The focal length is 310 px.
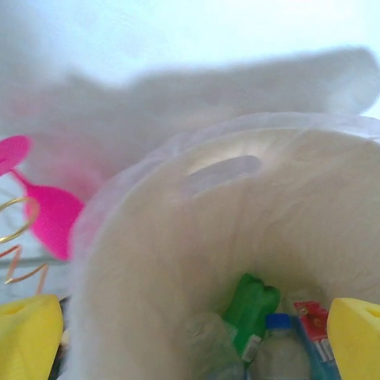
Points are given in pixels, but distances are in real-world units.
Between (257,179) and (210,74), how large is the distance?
0.121 meters

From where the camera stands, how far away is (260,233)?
14.79 inches

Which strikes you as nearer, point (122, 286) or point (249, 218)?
point (122, 286)

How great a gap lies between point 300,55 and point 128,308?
286mm

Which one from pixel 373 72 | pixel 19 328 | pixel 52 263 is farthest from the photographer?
pixel 52 263

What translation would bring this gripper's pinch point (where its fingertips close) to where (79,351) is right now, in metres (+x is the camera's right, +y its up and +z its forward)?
(-0.066, -0.058, 0.088)

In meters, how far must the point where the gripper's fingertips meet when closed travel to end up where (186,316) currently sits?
0.299

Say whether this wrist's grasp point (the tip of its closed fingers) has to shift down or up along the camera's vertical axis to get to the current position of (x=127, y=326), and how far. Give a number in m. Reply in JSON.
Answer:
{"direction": "down", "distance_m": 0.074}

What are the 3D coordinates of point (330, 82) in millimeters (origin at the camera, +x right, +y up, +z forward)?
(148, 113, 325)

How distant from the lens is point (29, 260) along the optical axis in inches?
25.89

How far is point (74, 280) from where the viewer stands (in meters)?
0.217

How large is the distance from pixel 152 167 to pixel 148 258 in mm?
87

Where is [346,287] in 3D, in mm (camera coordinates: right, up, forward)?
(176, -110, 346)

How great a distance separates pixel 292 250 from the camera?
0.386 m

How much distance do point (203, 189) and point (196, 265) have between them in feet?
0.353

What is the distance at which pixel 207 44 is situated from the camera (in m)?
0.304

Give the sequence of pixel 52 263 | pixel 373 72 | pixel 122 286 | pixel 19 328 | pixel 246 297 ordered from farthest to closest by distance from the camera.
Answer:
pixel 52 263
pixel 246 297
pixel 373 72
pixel 122 286
pixel 19 328

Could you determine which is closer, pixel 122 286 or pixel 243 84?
pixel 122 286

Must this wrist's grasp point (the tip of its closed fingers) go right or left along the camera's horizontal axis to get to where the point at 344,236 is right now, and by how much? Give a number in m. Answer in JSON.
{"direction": "right", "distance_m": 0.153}

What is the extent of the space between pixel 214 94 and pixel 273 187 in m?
0.121

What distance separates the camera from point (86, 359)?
179 millimetres

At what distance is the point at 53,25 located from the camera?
0.297 m

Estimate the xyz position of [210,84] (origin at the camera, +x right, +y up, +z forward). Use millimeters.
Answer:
(22, 114, 335)

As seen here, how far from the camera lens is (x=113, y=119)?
1.236ft

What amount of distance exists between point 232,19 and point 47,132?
0.261 meters

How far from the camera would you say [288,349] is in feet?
1.193

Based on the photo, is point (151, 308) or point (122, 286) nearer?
point (122, 286)
